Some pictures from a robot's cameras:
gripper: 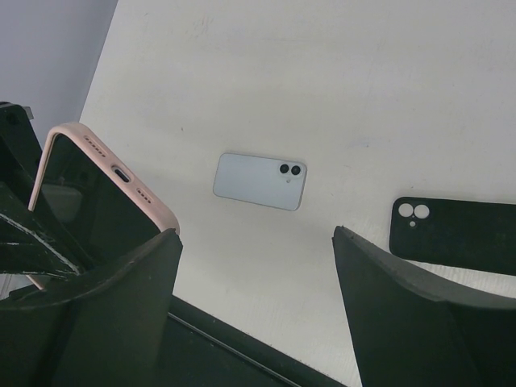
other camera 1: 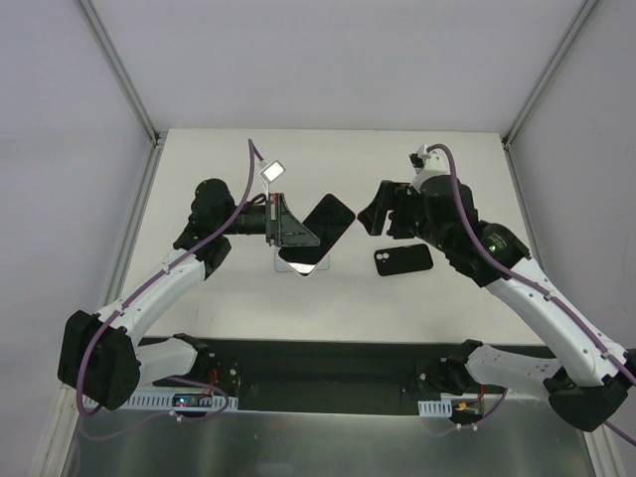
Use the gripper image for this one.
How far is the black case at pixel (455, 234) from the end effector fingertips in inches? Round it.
The separation between the fingertips and the black case at pixel (455, 234) measures 12 in.
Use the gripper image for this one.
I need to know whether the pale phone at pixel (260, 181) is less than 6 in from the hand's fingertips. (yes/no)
no
